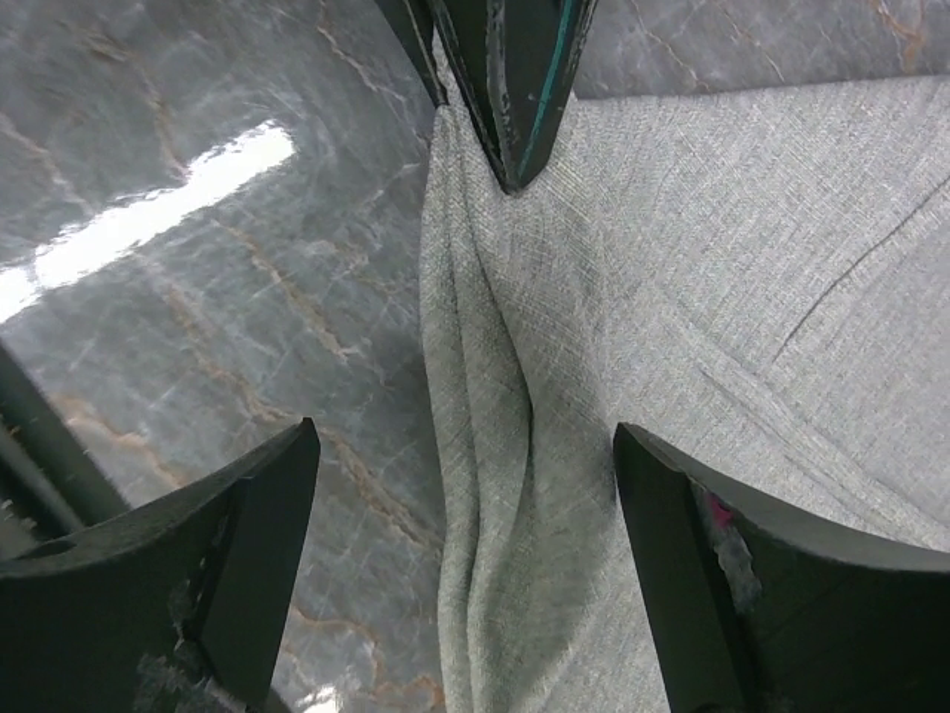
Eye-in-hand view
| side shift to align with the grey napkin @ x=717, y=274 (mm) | right: 88 |
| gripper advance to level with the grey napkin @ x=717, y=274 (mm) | 72 |
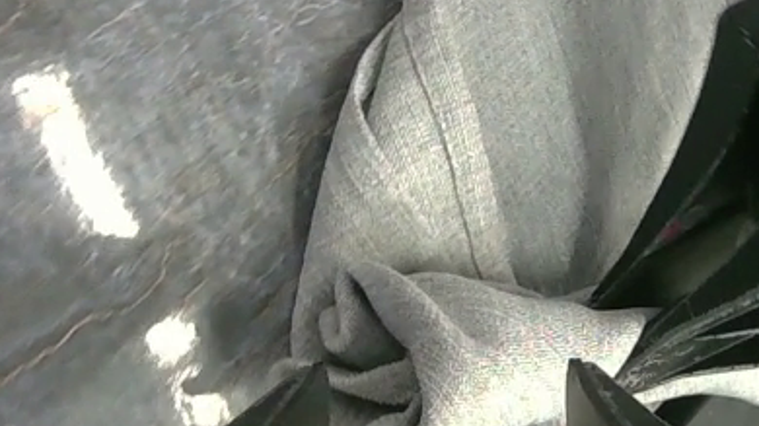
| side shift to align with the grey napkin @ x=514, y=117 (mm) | right: 20 |
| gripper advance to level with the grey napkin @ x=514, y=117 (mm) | 109 |
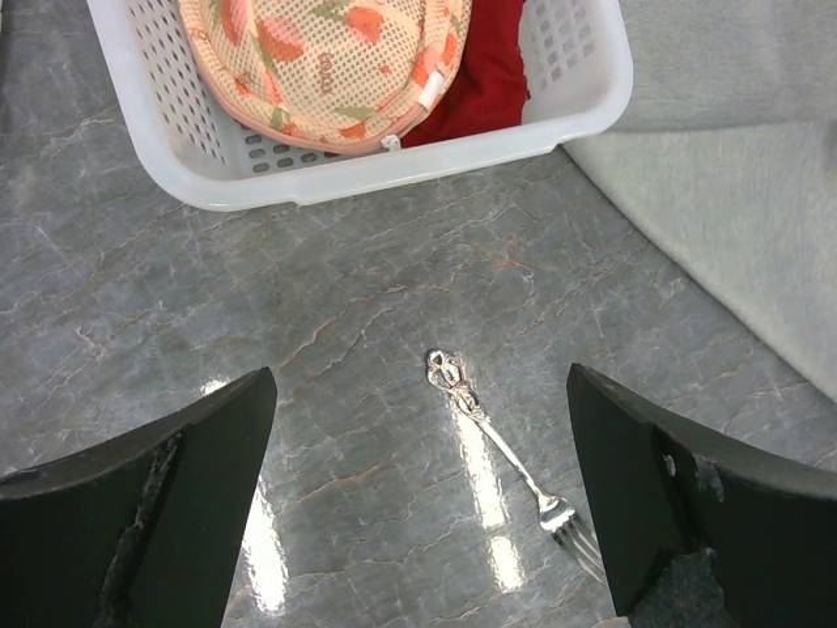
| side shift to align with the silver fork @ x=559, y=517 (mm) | right: 100 |
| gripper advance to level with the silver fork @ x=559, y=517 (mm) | 44 |
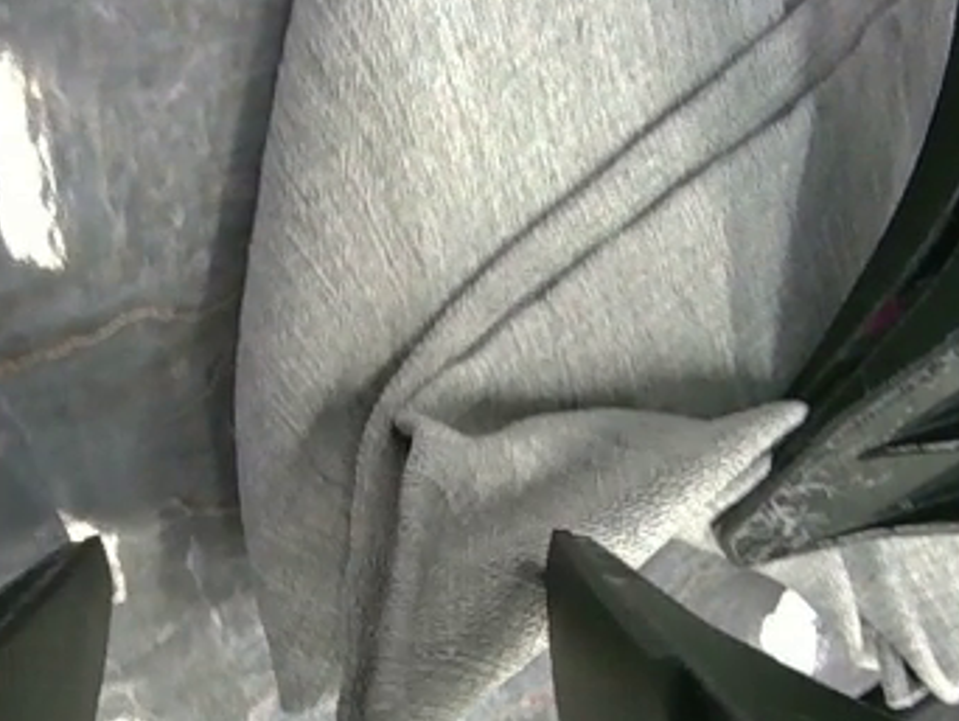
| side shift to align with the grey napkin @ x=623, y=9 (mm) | right: 48 |
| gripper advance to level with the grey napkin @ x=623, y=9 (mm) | 86 |
